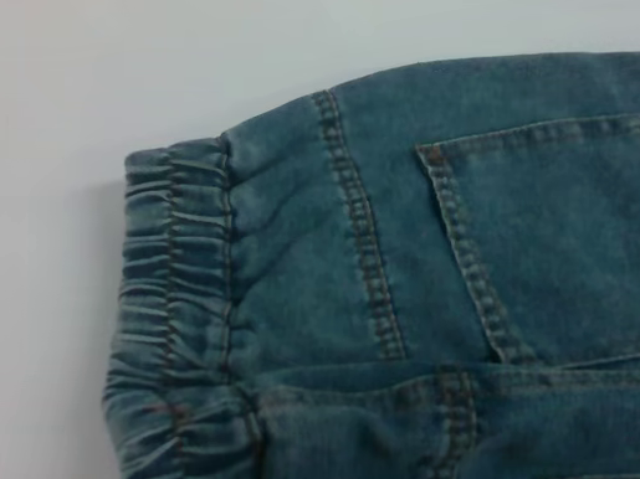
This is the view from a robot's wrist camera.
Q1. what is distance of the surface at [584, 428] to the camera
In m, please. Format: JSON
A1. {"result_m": 0.261}

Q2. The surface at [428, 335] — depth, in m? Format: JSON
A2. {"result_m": 0.285}

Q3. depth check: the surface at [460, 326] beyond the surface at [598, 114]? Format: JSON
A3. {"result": false}

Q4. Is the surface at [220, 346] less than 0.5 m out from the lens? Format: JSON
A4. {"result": true}

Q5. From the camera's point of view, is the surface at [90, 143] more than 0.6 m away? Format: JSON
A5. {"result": false}

